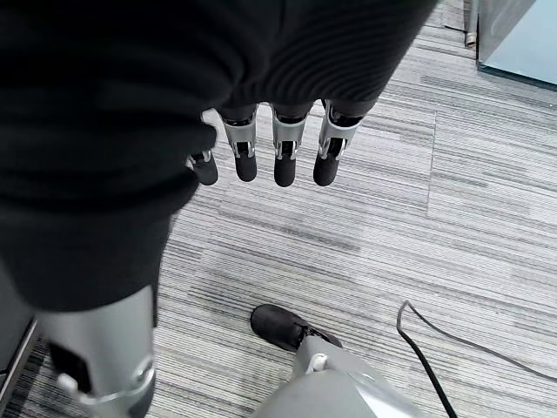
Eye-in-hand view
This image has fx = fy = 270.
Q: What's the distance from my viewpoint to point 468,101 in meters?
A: 0.711 meters from the camera.
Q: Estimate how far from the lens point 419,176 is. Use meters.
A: That's 0.649 meters.
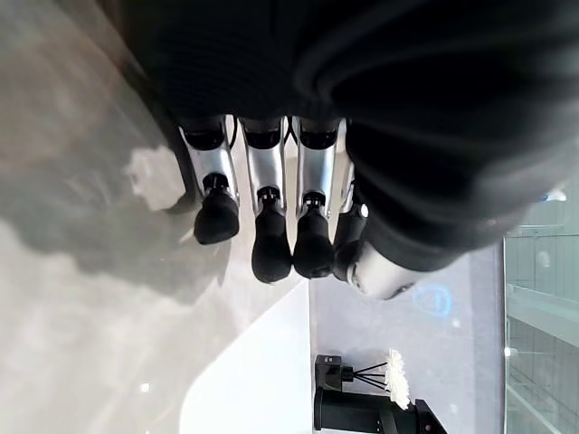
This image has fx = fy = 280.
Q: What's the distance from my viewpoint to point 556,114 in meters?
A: 0.043 meters from the camera.
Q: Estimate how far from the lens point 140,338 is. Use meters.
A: That's 0.111 meters.
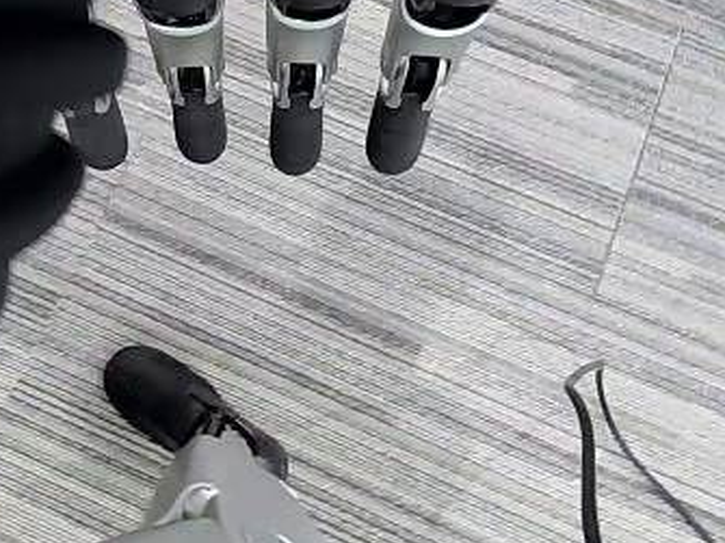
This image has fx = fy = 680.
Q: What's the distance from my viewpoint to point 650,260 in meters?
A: 0.705 meters from the camera.
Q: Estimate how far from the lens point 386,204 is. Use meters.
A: That's 0.671 meters.
